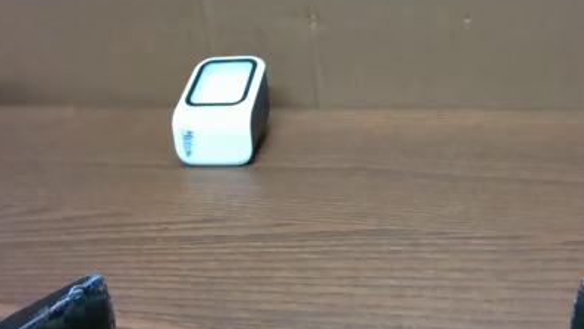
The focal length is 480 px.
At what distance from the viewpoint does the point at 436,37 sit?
1.847ft

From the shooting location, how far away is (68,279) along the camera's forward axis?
408 millimetres

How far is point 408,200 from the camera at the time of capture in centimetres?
43.8

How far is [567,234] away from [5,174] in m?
0.60

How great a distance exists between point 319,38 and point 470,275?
0.37 m

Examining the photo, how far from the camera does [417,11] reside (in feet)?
1.82

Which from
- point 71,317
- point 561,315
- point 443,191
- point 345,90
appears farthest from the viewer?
point 345,90

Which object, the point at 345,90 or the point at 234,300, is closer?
the point at 234,300

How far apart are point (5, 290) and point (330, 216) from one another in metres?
0.27

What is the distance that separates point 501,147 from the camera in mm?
498

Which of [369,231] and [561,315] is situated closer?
[561,315]

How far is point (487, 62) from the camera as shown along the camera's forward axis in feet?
1.83

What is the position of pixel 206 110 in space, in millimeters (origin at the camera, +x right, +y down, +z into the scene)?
(-92, -59, 526)

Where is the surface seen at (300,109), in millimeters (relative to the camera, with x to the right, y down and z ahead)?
(13, -77, 660)

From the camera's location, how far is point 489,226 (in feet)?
1.28

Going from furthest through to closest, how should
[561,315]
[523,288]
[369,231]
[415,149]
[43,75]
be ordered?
1. [43,75]
2. [415,149]
3. [369,231]
4. [523,288]
5. [561,315]

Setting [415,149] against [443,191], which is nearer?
[443,191]

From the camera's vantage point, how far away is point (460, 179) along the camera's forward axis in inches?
17.94

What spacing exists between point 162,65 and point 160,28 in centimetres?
5.4

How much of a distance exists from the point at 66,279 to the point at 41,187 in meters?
0.18

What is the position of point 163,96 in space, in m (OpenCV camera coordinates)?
(-0.190, -0.103, 0.727)

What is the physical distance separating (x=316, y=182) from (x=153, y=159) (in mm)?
208

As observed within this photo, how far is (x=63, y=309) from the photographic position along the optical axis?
0.09 metres
